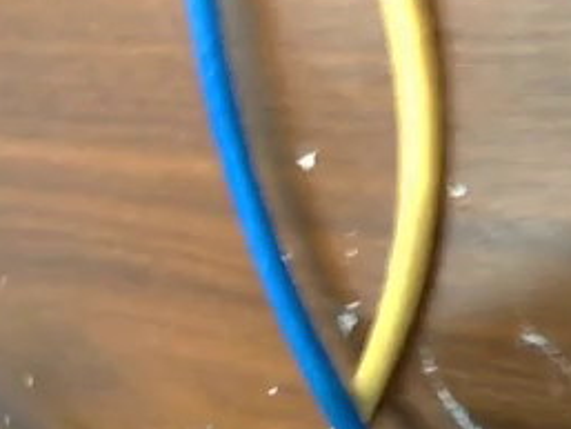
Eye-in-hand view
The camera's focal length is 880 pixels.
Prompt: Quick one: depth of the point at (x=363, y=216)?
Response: 16.2 cm, roughly.

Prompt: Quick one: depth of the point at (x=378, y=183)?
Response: 15.8 cm, roughly.

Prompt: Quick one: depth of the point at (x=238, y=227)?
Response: 18.4 cm, roughly.

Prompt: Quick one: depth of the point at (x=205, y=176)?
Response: 18.6 cm, roughly.

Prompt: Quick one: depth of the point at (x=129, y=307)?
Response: 21.4 cm, roughly.

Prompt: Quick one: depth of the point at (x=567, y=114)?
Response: 13.2 cm, roughly.

